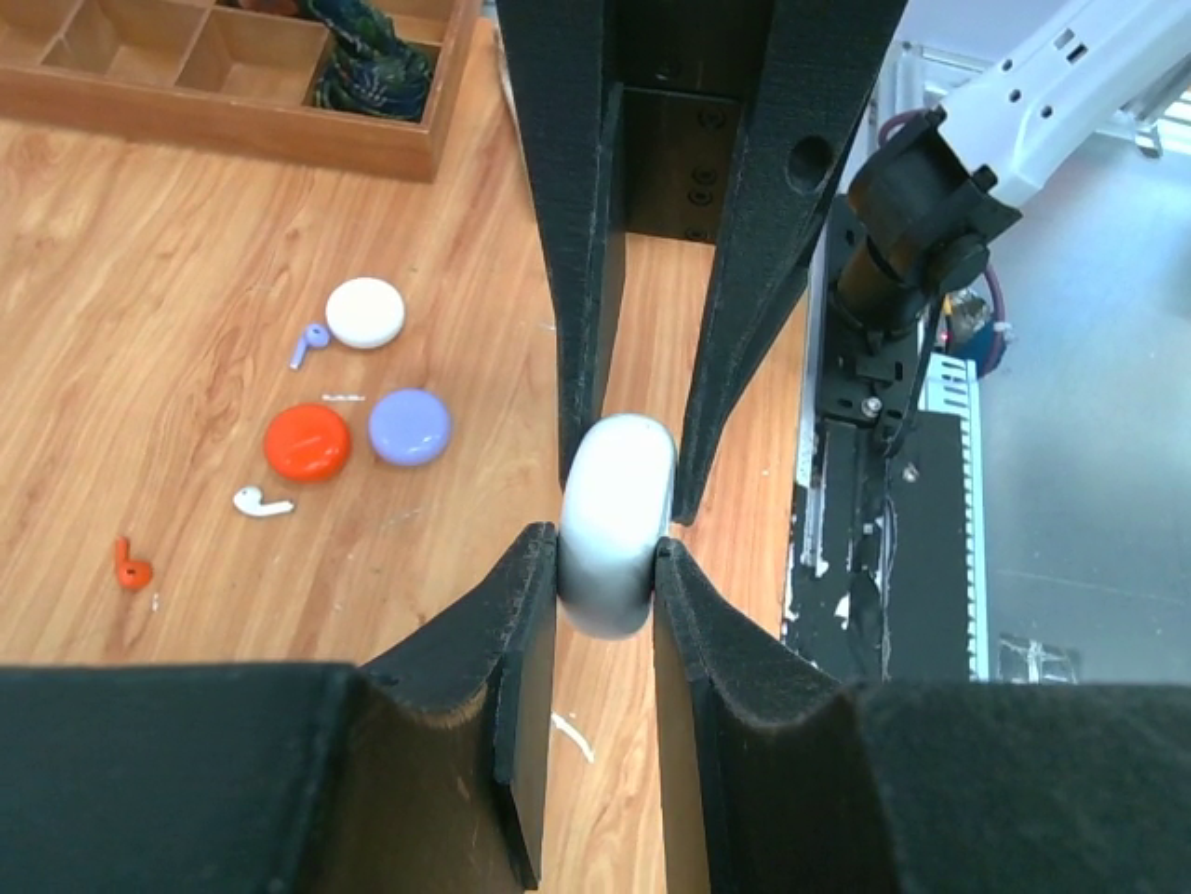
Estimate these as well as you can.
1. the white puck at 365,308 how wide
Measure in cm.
4.9 cm.
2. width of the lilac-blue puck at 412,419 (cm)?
4.8 cm.
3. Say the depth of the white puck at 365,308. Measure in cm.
46.7 cm.
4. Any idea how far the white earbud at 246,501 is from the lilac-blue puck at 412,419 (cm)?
10.6 cm.
